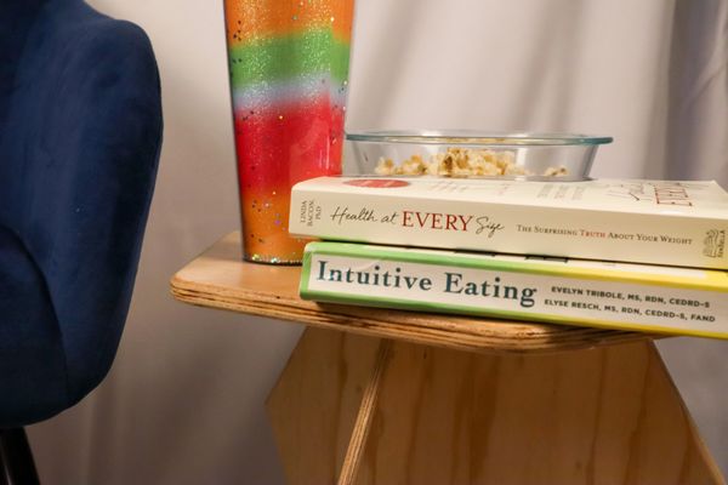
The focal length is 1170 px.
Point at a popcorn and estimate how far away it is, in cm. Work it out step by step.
Position in the image: (464, 164)
Opposite edges: (376, 166), (568, 171)
Size in pixels = √((568 - 376)² + (171 - 166)²) = 192 px
Real size ≈ 11.1 cm
Distance = focal length · real size / size in pixels = 1170 · 11.1 / 192 = 67.6 cm
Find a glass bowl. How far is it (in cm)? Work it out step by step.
Position in the image: (473, 153)
Opposite edges: (352, 153), (609, 141)
Size in pixels = √((609 - 352)² + (153 - 141)²) = 257 px
Real size ≈ 14.9 cm
Distance = focal length · real size / size in pixels = 1170 · 14.9 / 257 = 67.8 cm
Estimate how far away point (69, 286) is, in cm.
64.0
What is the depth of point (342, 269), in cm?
58.7
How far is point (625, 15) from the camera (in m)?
0.901
